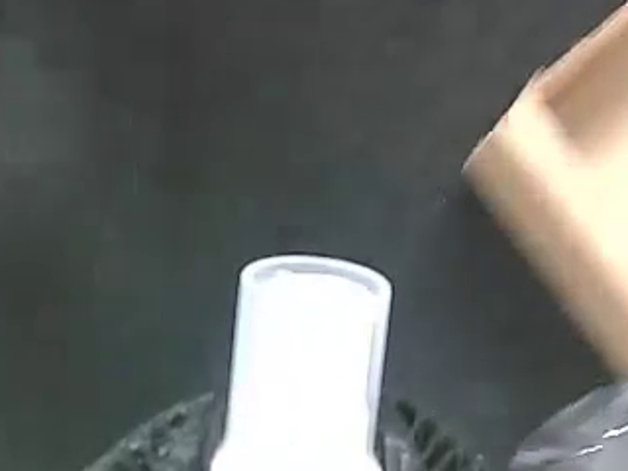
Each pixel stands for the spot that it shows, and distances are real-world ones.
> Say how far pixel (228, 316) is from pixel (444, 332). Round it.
6 cm.
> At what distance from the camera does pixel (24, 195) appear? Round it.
25 cm.
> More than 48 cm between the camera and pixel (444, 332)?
No.
